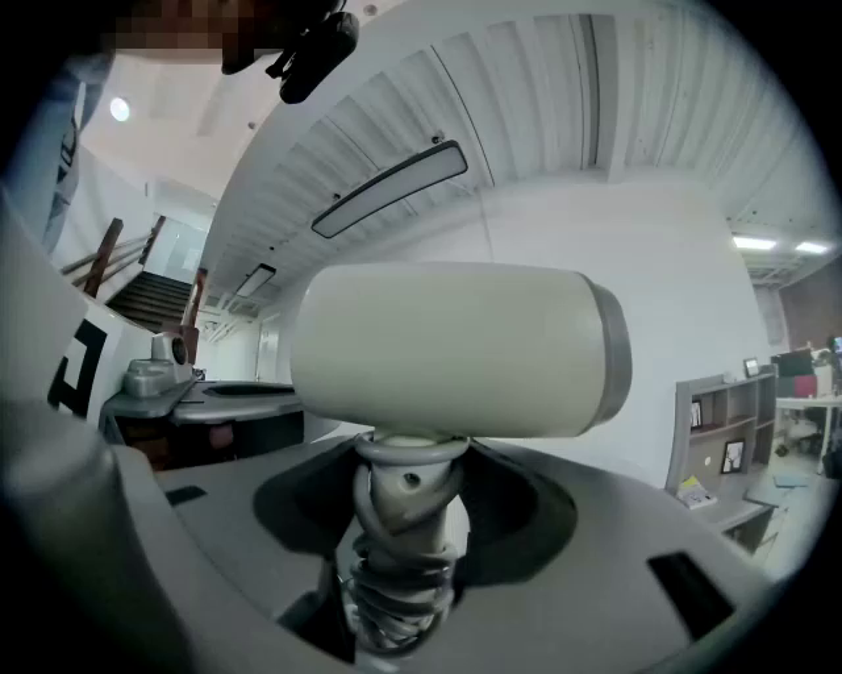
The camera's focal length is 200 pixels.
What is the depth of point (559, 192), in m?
1.036
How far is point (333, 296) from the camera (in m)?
0.067
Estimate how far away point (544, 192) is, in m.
1.090
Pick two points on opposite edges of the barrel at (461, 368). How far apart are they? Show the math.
Actual size ≈ 6.0 cm
Opposite edges: (461, 263), (461, 435)
Apparent size = 435 − 263 = 172 px
